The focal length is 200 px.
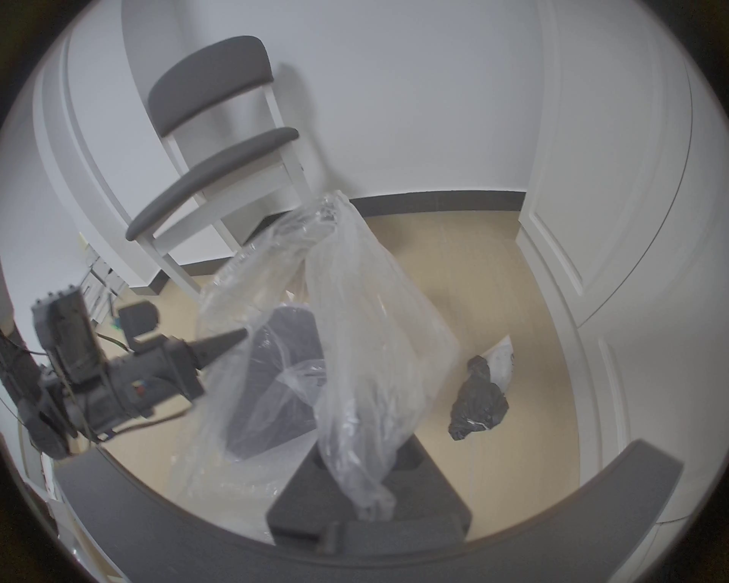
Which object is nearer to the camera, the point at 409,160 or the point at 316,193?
the point at 409,160

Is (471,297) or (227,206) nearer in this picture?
(227,206)

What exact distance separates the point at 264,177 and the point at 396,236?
1.699ft

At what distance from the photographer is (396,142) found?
577mm

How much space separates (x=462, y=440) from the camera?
1.016 ft

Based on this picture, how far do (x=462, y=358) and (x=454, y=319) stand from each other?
103 mm

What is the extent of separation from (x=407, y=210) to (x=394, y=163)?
0.204 metres

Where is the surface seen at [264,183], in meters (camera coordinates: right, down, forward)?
(-0.176, -0.194, 0.295)

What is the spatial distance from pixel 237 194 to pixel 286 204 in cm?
59.5

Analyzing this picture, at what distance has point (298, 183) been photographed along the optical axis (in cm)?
31.8

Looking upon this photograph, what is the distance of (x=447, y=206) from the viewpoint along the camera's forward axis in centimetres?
73.8

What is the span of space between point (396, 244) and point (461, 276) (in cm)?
25.8

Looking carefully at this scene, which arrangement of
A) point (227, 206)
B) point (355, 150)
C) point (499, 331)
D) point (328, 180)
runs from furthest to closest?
point (328, 180) > point (355, 150) > point (499, 331) > point (227, 206)

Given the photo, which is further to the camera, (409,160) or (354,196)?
(354,196)

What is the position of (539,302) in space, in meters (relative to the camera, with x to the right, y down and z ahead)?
(0.488, 0.026, 0.437)

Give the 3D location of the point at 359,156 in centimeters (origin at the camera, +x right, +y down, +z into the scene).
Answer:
(-2.0, -50.2, 63.5)

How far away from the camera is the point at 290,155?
0.277m

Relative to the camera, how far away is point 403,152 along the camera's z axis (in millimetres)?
602

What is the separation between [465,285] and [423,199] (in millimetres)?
417

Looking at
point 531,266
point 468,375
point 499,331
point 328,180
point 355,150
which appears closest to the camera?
point 468,375

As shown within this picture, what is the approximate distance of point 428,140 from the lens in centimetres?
55.6

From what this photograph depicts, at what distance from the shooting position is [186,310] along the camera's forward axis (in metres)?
0.744

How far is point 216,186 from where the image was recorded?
0.265 meters
